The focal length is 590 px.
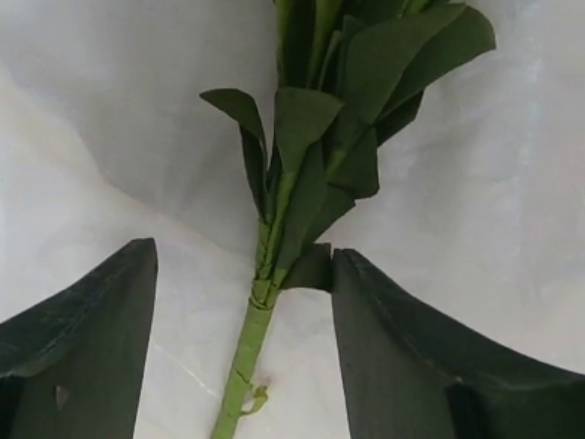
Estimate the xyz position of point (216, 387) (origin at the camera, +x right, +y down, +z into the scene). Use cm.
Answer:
(-2.5, 5.3, 18.9)

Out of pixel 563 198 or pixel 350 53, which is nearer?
pixel 350 53

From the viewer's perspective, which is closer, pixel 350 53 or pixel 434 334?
pixel 434 334

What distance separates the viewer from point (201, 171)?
0.152 metres

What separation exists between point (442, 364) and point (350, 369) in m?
0.045

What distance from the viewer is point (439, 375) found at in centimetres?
6.9

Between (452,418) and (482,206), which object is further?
(482,206)

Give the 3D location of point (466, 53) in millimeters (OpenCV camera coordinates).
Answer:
(36, -34, 121)

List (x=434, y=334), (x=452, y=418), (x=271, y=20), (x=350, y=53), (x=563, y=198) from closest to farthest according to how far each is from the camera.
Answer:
(x=452, y=418), (x=434, y=334), (x=350, y=53), (x=271, y=20), (x=563, y=198)

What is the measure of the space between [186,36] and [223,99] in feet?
0.056

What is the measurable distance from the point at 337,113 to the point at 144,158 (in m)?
0.057

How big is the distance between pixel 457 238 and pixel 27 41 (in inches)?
4.79

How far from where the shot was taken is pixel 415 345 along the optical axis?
8.5 centimetres

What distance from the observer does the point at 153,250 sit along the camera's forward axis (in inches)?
5.50

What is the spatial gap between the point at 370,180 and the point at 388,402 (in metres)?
0.059

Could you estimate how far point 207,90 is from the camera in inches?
5.44

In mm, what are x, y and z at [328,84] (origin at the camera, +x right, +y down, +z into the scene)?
(7, -27, 119)

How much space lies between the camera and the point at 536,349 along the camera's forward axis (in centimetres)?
18.2

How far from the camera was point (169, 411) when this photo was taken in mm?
194

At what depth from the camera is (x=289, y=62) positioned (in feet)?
0.396

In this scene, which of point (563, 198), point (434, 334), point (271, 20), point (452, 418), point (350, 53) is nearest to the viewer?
point (452, 418)

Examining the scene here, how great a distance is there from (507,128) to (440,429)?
0.333 feet

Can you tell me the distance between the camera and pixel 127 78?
0.456 ft
